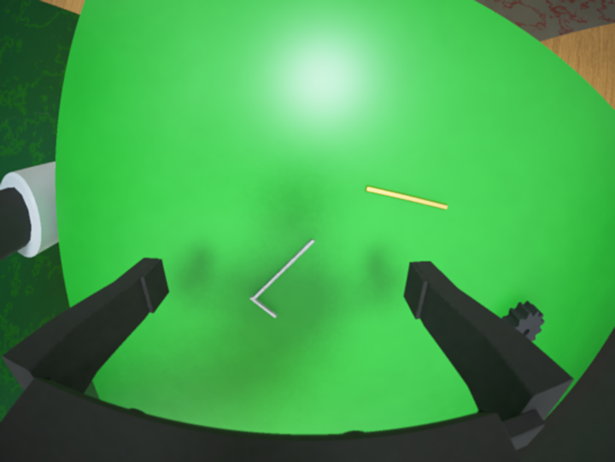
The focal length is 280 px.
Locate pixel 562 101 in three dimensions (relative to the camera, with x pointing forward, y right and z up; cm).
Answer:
(15.6, 21.9, 11.1)

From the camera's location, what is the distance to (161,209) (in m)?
0.20

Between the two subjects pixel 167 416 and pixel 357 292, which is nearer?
pixel 357 292

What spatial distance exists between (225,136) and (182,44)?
7.7 cm

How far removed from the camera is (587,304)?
22.5 cm

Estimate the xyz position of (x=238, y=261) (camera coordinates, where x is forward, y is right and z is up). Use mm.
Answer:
(207, -51, -23)

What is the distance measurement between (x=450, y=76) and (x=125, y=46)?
23.8 centimetres

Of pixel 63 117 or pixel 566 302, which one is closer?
pixel 63 117

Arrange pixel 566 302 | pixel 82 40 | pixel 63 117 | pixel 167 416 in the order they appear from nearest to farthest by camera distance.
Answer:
pixel 82 40 → pixel 63 117 → pixel 566 302 → pixel 167 416

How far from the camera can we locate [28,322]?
0.32 m

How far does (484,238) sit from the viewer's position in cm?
19.8

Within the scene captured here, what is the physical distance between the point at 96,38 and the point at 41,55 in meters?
0.27

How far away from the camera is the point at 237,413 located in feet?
0.90

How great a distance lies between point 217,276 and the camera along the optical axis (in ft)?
0.70

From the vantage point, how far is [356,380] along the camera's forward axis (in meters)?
0.25

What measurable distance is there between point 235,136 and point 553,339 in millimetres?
409

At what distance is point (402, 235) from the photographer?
0.651ft
